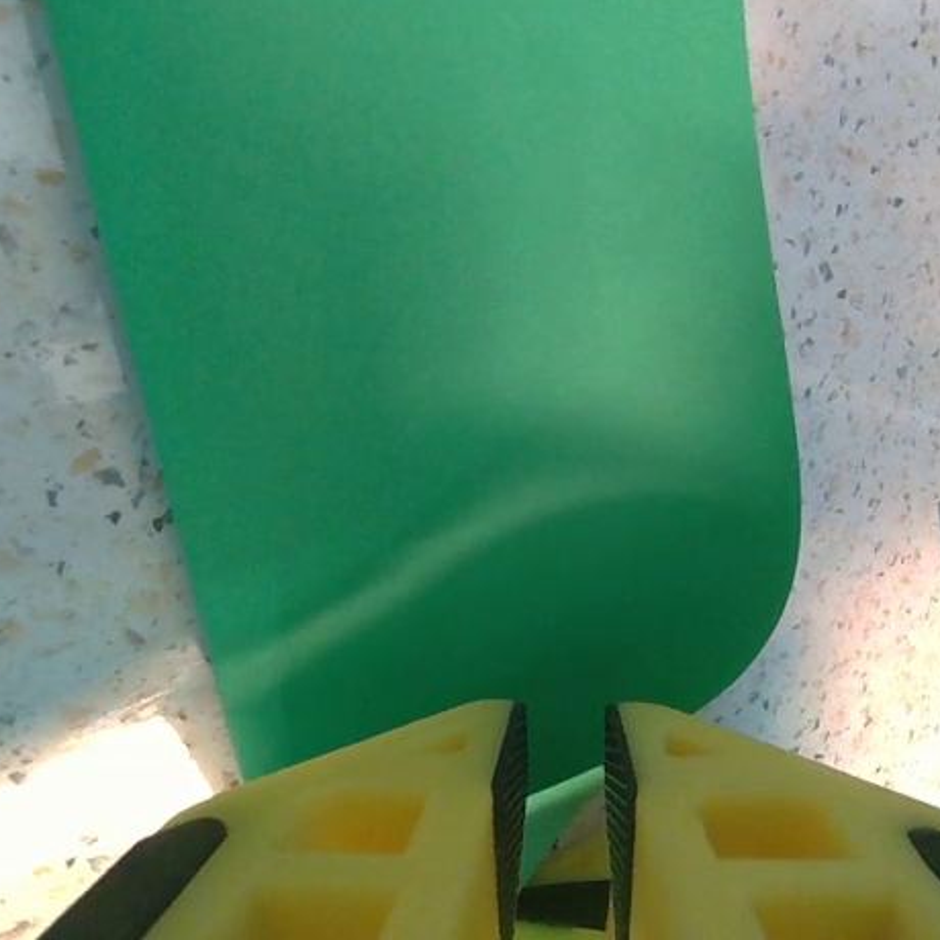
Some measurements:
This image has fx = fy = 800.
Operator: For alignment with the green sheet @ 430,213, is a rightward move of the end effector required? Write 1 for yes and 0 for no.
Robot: 0
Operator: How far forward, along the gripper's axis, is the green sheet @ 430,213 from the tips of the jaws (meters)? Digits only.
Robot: 0.05
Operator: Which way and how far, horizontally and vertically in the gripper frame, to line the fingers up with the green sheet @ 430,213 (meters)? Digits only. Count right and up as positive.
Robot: [-0.02, 0.05]
